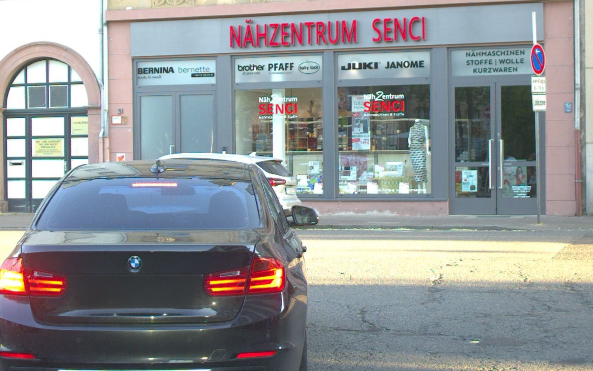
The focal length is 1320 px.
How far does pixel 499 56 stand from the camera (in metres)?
27.6

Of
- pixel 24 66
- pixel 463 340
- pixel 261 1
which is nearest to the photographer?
pixel 463 340

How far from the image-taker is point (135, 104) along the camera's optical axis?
30.1 m

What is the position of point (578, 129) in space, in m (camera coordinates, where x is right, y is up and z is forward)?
(5.76, 1.13, 27.03)

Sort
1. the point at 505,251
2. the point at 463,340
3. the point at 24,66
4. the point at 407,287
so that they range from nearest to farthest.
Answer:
the point at 463,340 → the point at 407,287 → the point at 505,251 → the point at 24,66

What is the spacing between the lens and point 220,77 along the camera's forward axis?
2972 cm

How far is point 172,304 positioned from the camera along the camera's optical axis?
22.0ft

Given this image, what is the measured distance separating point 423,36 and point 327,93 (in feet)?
16.0

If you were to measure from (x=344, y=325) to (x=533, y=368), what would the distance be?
6.98 ft

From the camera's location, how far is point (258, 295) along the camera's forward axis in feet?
22.3

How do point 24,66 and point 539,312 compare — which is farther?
point 24,66

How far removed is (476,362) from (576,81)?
18.6m

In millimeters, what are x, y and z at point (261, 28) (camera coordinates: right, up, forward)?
(-761, 3426, 28999)

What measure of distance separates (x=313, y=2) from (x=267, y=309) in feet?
72.8

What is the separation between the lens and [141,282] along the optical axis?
6763 millimetres

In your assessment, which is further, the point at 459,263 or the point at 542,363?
the point at 459,263

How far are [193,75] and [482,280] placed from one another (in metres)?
16.9

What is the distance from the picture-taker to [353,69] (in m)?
28.6

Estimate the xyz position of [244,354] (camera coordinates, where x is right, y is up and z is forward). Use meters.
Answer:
(-0.27, -0.86, 6.76)

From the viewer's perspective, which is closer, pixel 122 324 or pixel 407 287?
pixel 122 324

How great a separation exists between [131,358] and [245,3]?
2281cm

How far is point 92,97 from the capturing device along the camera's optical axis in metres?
30.8

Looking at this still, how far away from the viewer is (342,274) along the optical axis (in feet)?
47.7
